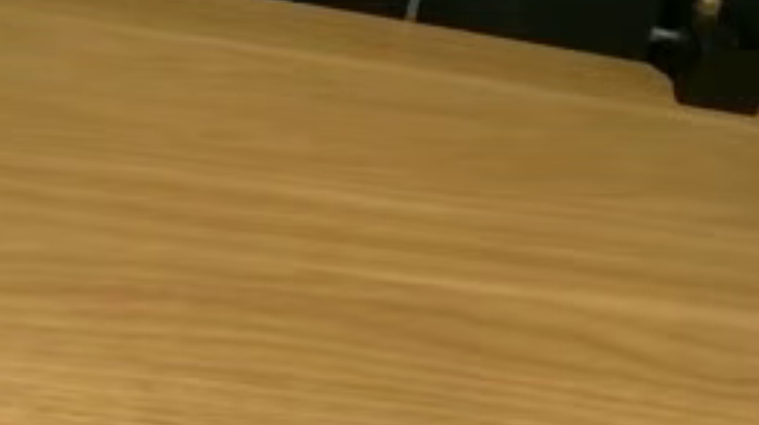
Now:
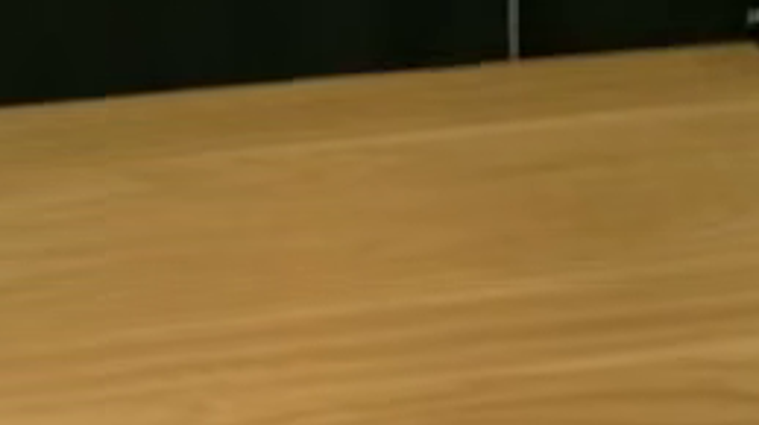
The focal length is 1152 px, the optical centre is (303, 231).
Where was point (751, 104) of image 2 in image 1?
[644, 108]
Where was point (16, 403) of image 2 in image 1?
out of view
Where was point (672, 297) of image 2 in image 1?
[546, 245]
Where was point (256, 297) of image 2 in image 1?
[87, 146]
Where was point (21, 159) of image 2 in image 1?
out of view
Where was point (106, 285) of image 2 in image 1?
out of view
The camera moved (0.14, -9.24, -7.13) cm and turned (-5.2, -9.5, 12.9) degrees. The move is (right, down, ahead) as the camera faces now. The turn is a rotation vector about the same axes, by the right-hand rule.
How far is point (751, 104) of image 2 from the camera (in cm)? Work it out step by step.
In image 1: (644, 108)
Lens distortion: small
Without the rotation = (644, 108) rotated by (5.2, 9.5, -12.9) degrees = (819, -112)
Disparity in y = -112 − 104 = -216 px
Pixels from centre = -112 − 231 = -343 px
Depth = (focal length × move down − pixels from centre × move ahead) ÷ disparity = (1152 × (-9.24) − (-343) × (-7.13)) ÷ (-216) = (-10644.48 − 2445.59) ÷ (-216) = -13090.07 ÷ (-216) = 60.6 cm
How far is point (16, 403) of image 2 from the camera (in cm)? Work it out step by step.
In image 1: out of view, so can't triangulate
Depth by eye ≈ 48.2 cm
